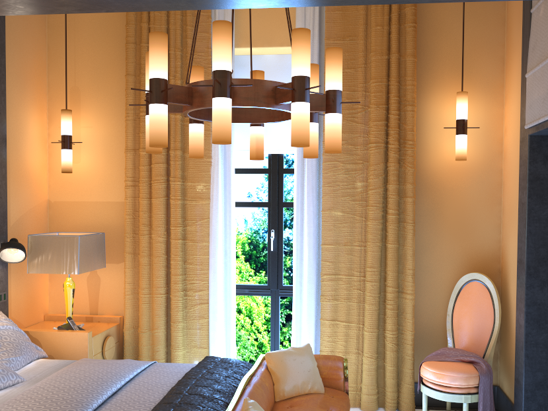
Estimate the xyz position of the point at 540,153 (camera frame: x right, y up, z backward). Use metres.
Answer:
(1.80, 0.35, -3.93)

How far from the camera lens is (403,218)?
4.70m

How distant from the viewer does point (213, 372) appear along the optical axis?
3.70m

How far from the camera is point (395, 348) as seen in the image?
15.2ft

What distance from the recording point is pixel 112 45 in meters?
5.18

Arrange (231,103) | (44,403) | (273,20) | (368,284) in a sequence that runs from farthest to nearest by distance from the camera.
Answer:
(273,20)
(368,284)
(44,403)
(231,103)

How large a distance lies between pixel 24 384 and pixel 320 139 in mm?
2844

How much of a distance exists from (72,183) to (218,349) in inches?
76.9

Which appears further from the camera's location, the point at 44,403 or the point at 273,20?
the point at 273,20

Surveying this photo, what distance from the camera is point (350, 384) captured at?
476 cm

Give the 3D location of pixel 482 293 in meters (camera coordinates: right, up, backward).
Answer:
(1.64, -0.69, -4.54)

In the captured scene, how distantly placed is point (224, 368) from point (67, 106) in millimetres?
2666

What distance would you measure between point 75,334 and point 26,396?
1250 millimetres

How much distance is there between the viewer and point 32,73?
198 inches

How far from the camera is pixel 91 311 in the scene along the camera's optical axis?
5.22 m

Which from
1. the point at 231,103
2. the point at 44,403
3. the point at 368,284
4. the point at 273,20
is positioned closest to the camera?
the point at 231,103

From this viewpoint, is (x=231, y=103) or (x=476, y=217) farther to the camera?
(x=476, y=217)

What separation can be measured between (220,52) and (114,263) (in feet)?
10.1

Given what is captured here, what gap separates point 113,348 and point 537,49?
390cm

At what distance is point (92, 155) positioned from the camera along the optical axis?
205 inches

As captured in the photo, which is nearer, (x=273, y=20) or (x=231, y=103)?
(x=231, y=103)

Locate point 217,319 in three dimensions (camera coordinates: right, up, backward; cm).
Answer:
(-48, -95, -489)

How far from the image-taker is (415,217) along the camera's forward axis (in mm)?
4835
